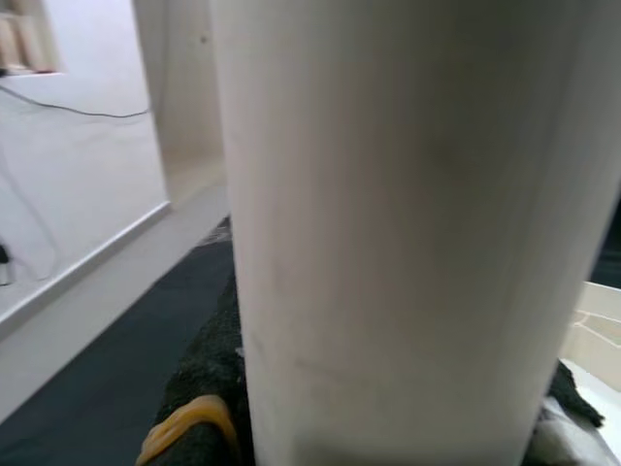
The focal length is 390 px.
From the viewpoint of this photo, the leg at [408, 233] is 49 mm away.
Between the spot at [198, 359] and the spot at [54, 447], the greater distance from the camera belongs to the spot at [54, 447].
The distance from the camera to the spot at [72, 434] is 234 mm.
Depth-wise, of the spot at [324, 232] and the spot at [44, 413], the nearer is the spot at [324, 232].
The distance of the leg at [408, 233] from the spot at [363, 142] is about 12 mm.
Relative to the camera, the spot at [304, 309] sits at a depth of 56 mm.
